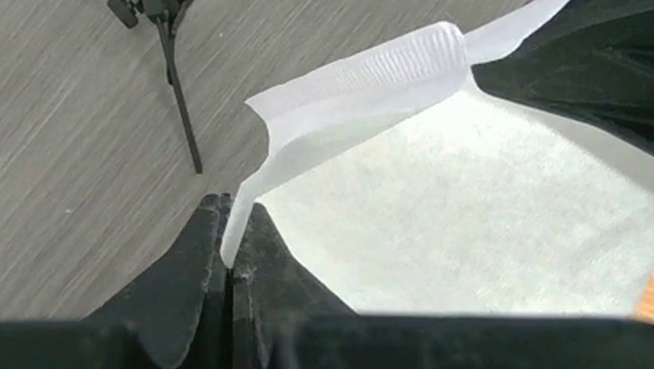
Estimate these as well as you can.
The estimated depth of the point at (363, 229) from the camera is 16.7 centimeters.
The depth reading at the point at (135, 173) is 44.5 centimeters.
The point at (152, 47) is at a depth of 45.4 centimeters.
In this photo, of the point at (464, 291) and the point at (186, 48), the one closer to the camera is the point at (464, 291).
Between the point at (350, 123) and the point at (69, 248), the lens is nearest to the point at (350, 123).
